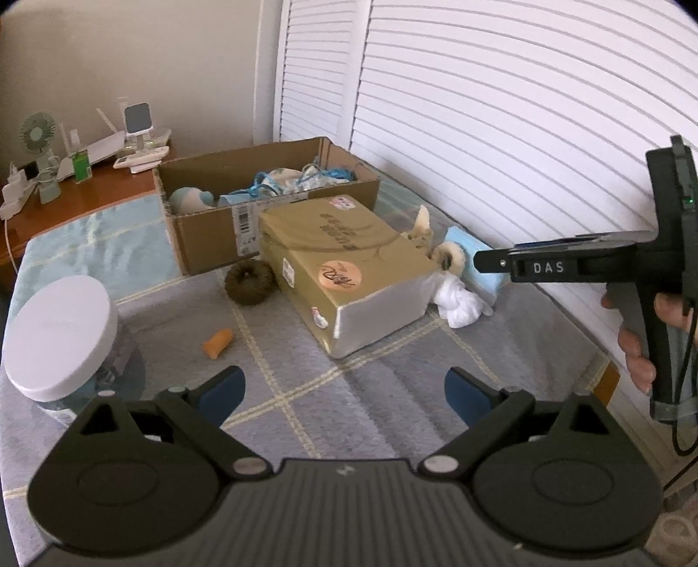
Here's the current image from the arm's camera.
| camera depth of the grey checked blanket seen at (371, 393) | 225 mm |
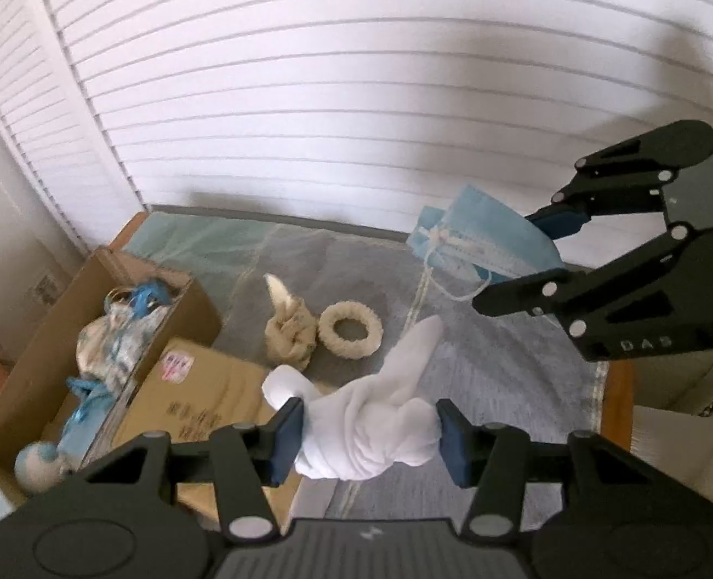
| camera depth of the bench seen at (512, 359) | 272 mm |
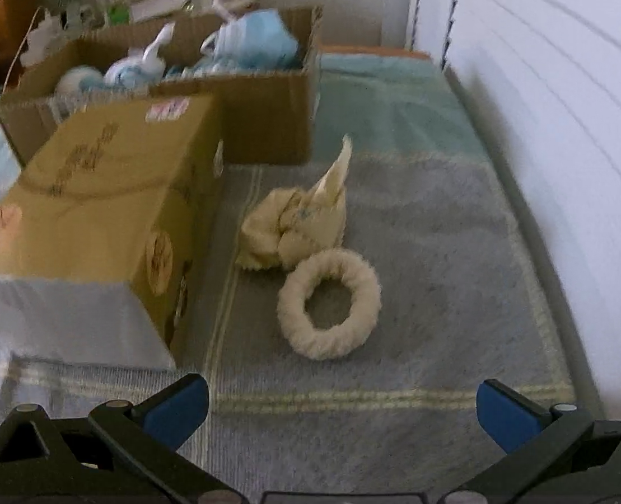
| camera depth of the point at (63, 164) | 166 mm |
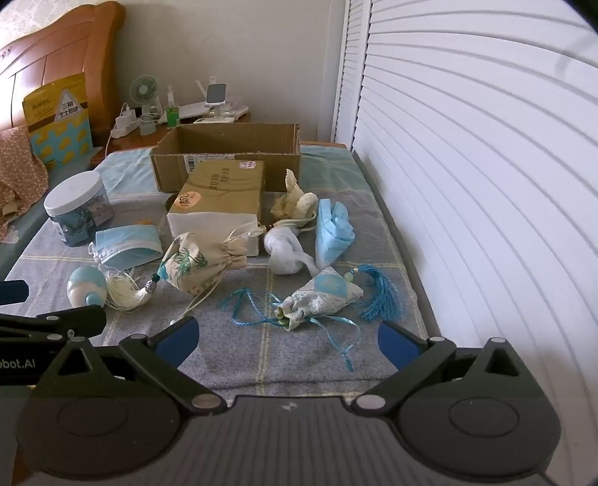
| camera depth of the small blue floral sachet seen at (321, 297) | 231 mm |
